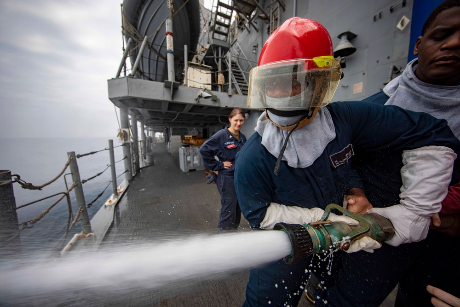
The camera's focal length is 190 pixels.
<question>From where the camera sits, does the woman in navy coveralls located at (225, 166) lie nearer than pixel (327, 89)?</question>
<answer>No</answer>
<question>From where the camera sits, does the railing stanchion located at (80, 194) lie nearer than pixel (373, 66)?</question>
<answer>Yes</answer>
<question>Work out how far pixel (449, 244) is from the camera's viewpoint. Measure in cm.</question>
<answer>About 107.2 centimeters</answer>
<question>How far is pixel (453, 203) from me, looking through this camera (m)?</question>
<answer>About 0.947 meters</answer>
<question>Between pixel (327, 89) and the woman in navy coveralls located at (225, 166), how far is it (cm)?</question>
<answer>About 158.2 centimeters</answer>
